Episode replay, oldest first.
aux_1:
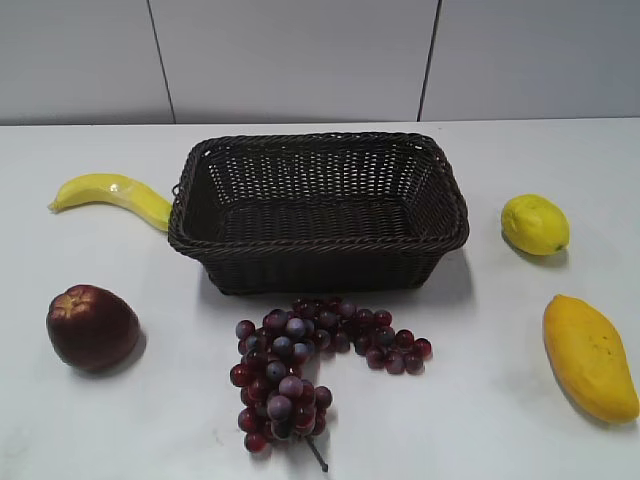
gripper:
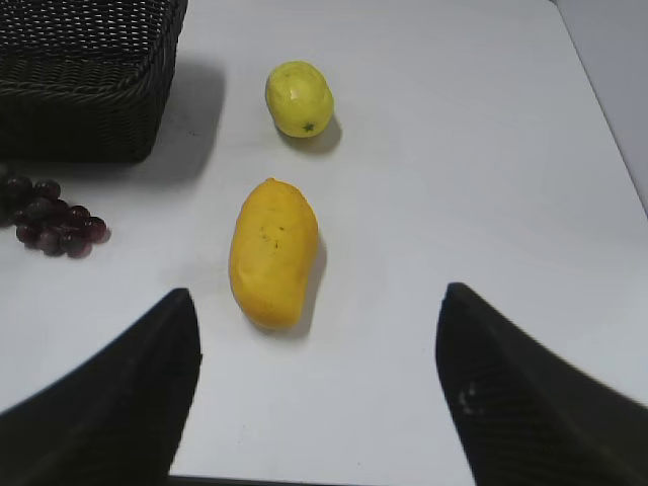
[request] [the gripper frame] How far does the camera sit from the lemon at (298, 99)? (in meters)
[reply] 0.402
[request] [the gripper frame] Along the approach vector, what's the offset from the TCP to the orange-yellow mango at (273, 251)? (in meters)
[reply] 0.181
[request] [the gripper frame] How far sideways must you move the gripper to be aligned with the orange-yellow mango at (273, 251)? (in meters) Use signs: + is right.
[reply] -0.028
